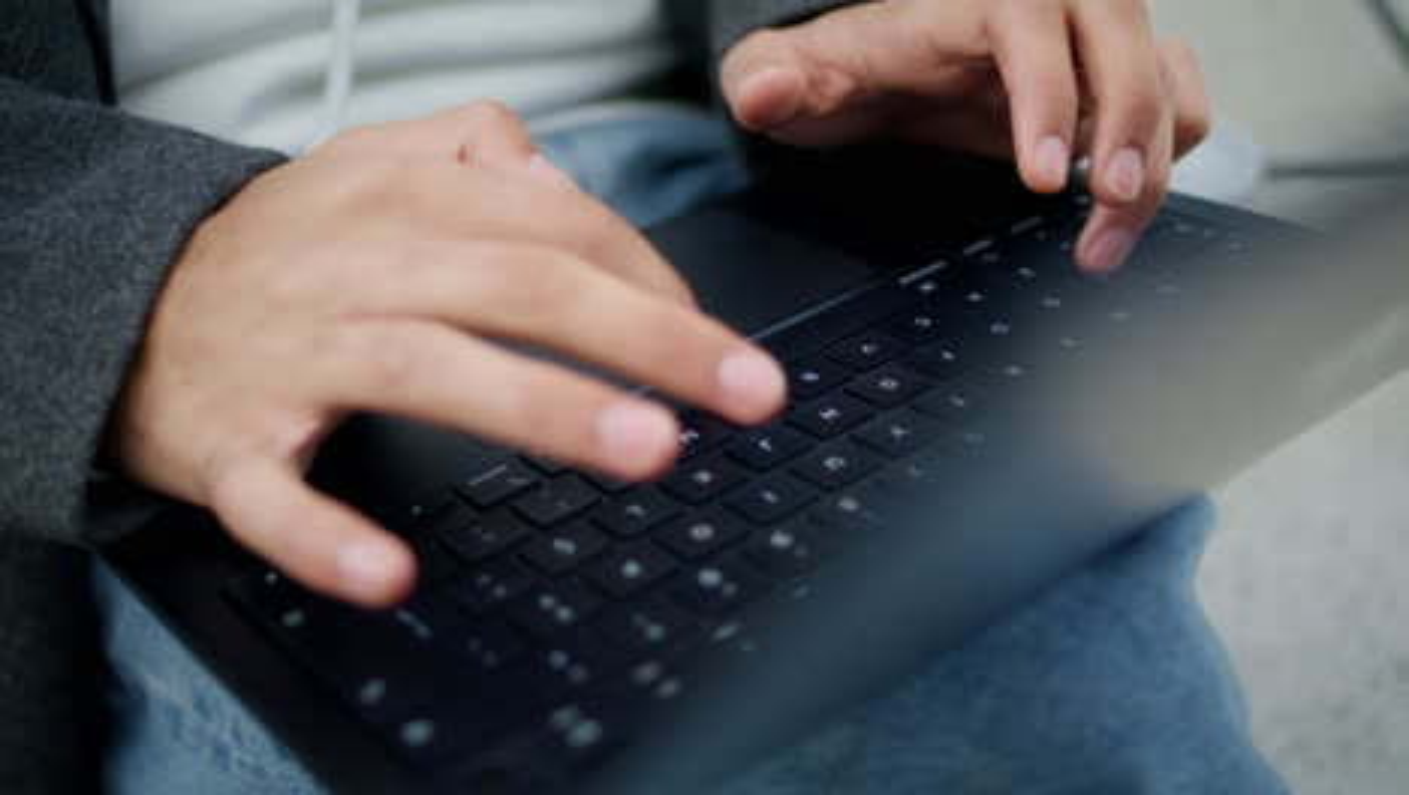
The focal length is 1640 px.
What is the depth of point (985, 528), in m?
0.384
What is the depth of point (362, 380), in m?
0.405
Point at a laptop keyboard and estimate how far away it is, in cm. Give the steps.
Location: (699, 534)
Edge pixels: (347, 706), (1205, 227)
Apparent size = √((1205 - 347)² + (706 - 227)²) = 983 px
Real size ≈ 25.0 cm
Distance = focal length × real size / apparent size = 1640 × 25.0 / 983 = 41.7 cm
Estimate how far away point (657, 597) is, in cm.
39.4
